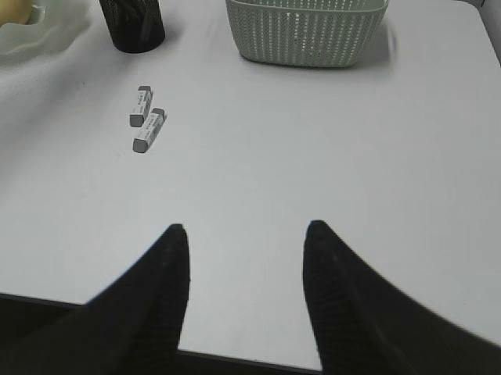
Query: If the gripper slid straight sideways into the eraser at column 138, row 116, which side of the eraser, as the camera sees it, would not take the hit, right or left?
Result: Left.
Query: If the gripper sweeps from the far right of the camera view to the far left, does it pass the eraser before or after passing its current position?
Result: After.
